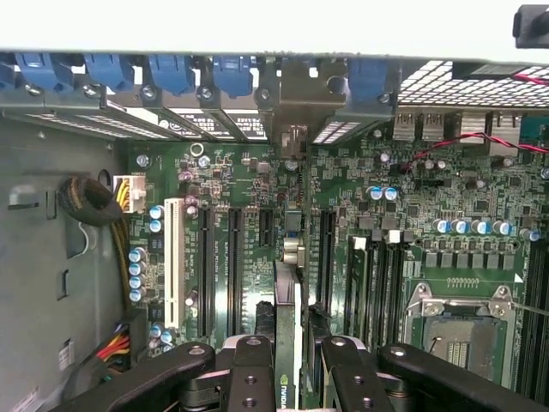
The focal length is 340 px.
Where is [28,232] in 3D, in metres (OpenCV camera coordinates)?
(-0.110, 0.010, 0.151)

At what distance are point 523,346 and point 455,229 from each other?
3.91 inches

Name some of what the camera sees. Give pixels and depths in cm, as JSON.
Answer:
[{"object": "green board", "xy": [249, 172], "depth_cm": 22.6}, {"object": "blue latches", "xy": [171, 73], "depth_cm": 10.4}, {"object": "gpu", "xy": [289, 309], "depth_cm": 13.5}]

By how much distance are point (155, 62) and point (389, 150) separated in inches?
6.51

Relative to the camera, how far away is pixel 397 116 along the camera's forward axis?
0.20 metres

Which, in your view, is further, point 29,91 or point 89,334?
point 89,334

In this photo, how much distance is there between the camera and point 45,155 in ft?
0.52

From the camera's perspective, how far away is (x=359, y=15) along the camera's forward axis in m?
0.07

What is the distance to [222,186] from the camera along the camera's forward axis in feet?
0.75

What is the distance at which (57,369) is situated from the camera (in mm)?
174

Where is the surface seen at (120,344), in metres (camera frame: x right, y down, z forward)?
(-0.095, 0.084, 0.208)

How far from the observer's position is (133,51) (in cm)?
7.5

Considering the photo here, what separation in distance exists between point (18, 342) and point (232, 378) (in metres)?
0.12

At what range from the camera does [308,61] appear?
11.4cm

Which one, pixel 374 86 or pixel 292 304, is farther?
pixel 292 304

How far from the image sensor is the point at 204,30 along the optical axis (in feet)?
0.24

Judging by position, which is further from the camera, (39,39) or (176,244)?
(176,244)

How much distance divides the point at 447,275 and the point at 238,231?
146 mm
